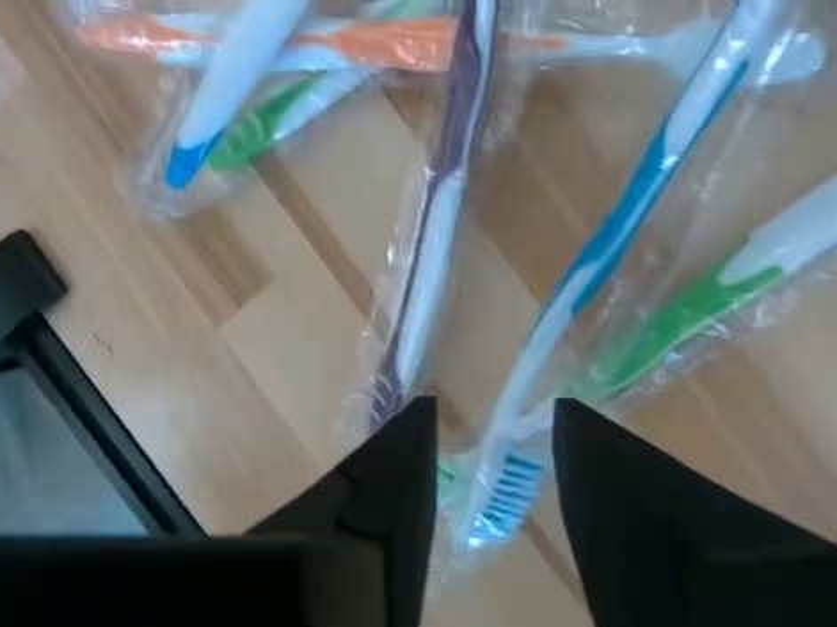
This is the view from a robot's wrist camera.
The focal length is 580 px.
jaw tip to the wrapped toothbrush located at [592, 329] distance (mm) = 57
